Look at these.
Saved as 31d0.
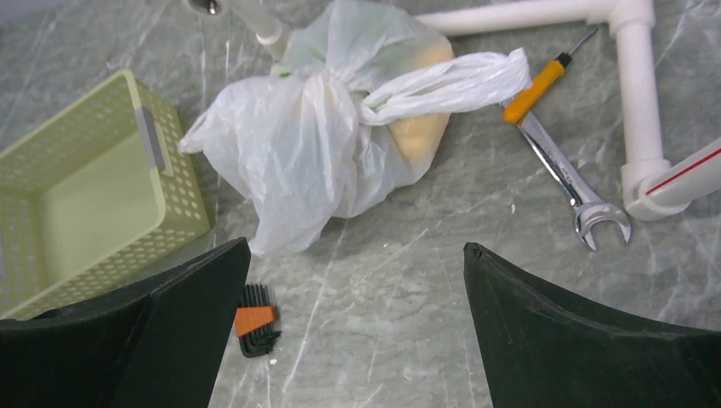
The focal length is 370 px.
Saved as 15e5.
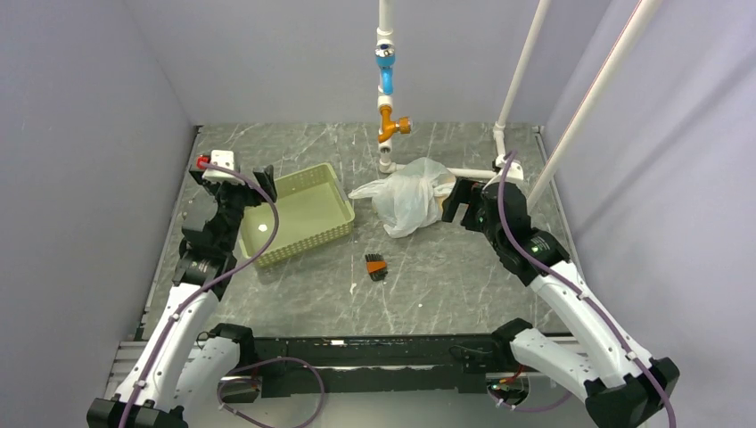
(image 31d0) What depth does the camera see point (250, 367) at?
Maybe 39.5 cm.

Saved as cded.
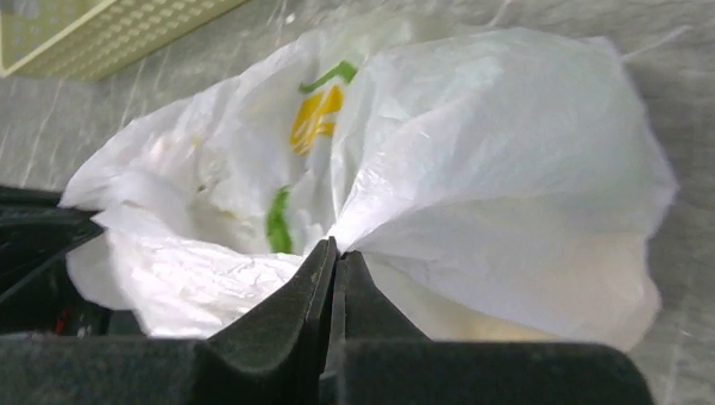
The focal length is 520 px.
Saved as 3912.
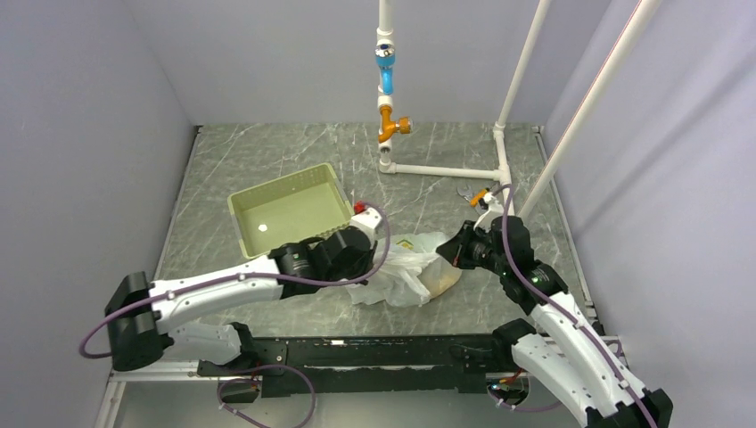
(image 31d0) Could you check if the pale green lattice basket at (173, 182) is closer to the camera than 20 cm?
no

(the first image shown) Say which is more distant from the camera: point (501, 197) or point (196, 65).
That would be point (196, 65).

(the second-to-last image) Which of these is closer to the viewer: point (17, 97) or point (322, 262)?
The nearer one is point (322, 262).

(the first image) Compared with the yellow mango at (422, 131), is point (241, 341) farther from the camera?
yes

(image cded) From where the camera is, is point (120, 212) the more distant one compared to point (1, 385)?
yes

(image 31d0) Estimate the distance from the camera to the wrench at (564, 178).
Somewhere near 33.7 cm.

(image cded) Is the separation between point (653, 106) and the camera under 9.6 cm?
no

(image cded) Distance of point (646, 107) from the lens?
I'd say 23.8 cm.

